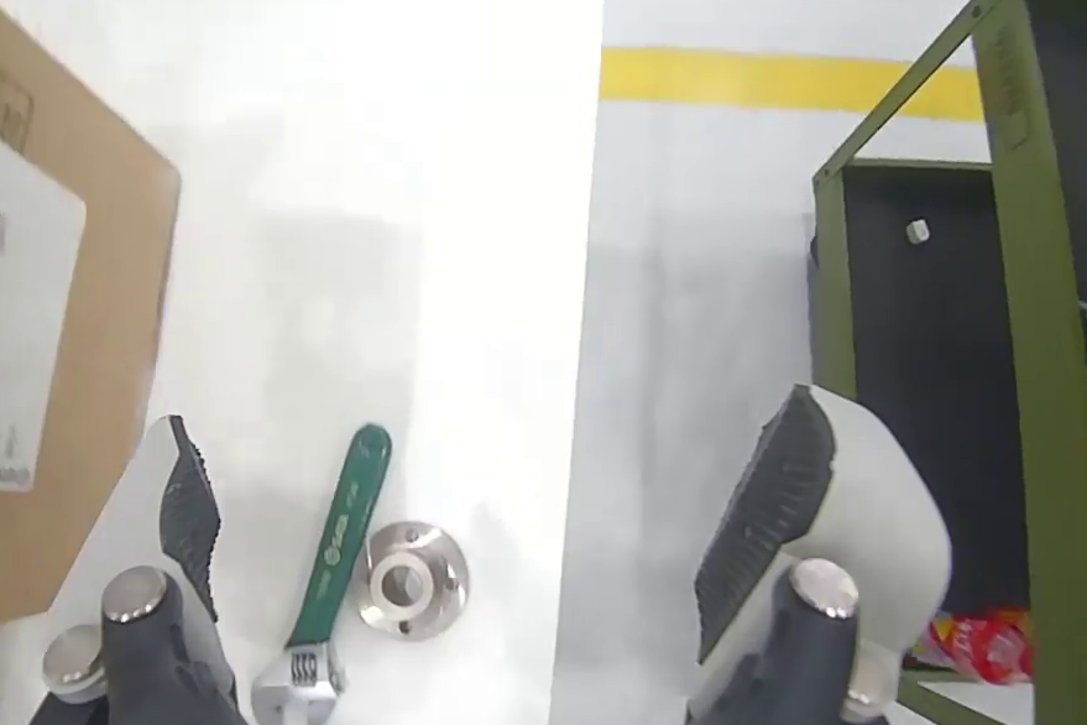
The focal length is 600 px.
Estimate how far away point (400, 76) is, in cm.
33.1
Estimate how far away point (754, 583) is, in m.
0.084
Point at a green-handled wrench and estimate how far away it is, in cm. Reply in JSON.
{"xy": [338, 559], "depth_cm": 28.6}
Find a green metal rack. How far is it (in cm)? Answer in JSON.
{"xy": [1046, 387], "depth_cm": 43.1}
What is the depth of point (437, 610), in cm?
28.5
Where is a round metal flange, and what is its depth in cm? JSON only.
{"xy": [416, 580], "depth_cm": 28.8}
